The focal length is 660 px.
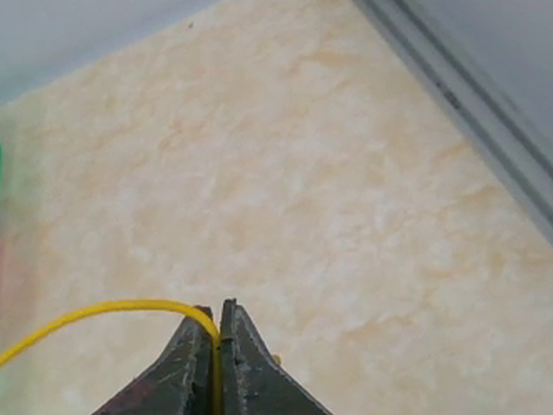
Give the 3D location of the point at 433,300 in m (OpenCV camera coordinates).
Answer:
(0.116, 0.069, 0.490)

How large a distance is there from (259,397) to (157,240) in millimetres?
501

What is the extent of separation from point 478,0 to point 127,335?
43.6 cm

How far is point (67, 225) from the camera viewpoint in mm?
618

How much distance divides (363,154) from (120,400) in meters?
0.51

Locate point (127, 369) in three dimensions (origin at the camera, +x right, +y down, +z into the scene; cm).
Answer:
(-12.0, 13.0, 51.4)

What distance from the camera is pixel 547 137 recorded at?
0.59 metres

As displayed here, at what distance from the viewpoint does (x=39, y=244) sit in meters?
0.61

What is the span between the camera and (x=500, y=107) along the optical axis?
1.965ft

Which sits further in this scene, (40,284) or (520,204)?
(40,284)

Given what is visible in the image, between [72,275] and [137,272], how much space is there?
65 millimetres

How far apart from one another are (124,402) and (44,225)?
575mm

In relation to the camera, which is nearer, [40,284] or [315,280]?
[315,280]

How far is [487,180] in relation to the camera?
0.54 m

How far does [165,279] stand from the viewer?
1.822 ft

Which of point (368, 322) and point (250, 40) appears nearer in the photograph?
point (368, 322)

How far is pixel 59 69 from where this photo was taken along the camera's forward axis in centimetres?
75.7

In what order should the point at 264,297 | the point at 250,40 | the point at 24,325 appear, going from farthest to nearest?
the point at 250,40 → the point at 24,325 → the point at 264,297

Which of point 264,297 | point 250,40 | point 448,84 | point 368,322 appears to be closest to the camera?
point 368,322

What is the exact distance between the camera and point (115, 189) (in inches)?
24.83

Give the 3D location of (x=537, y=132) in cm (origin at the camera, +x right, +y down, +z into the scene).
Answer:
(22.6, -6.5, 58.4)

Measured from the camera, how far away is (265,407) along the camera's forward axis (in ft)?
0.29

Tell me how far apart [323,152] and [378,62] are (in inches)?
4.63
